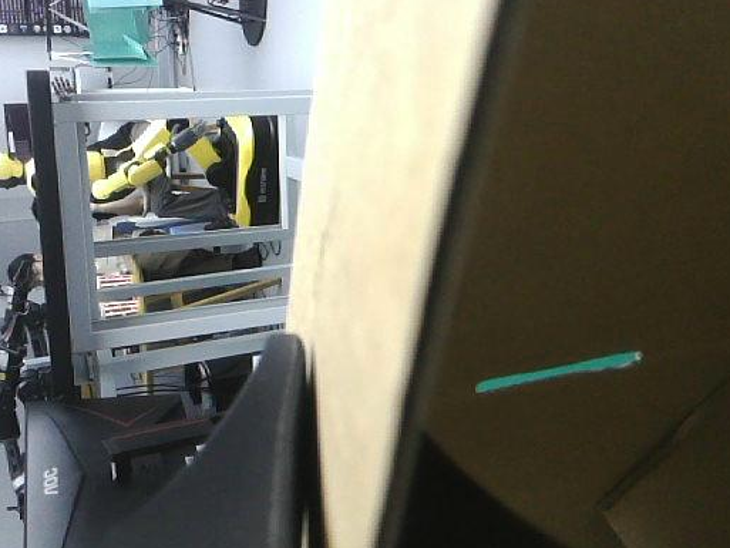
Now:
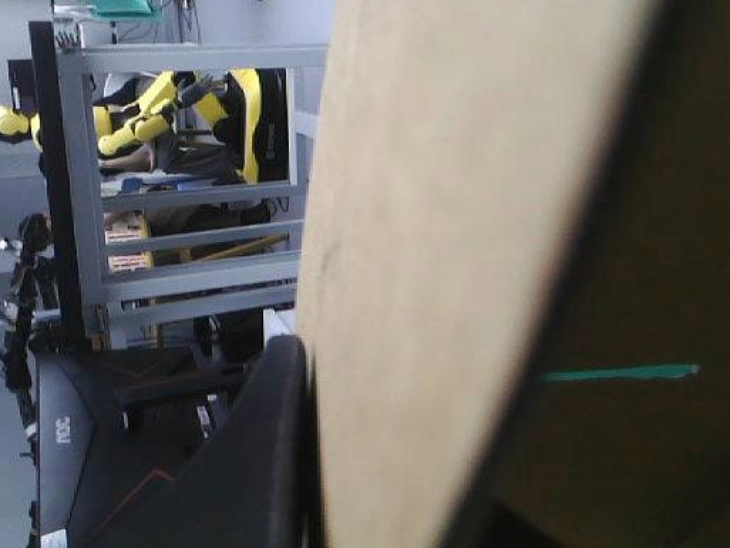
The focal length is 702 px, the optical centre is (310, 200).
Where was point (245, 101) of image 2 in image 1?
[238, 145]
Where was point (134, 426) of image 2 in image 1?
[122, 476]
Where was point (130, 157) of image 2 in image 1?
[123, 201]
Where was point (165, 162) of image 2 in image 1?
[158, 206]
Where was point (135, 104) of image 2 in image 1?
[129, 149]
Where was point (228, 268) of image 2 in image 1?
[219, 313]
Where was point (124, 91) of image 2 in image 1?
[118, 136]
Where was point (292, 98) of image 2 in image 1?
[283, 144]
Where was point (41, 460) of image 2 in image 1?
[29, 513]
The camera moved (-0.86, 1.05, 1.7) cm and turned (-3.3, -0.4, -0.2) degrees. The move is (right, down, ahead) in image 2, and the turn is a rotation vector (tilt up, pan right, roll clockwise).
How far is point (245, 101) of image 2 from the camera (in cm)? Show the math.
Match in image 1: (238, 145)
Lens distortion: small
With the camera's turn undone = (238, 145) rotated by (3.3, 0.4, 0.2) degrees = (243, 104)
Disparity in y = 104 - 101 = 3 px, too small to triangulate
Depth: about 330.1 cm
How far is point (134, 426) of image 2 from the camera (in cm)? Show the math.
Match in image 1: (122, 476)
Lens distortion: small
With the camera's turn undone = (122, 476) rotated by (3.3, 0.4, 0.2) degrees = (130, 429)
Disparity in x = 130 - 134 = -4 px, too small to triangulate
Depth: about 144.6 cm
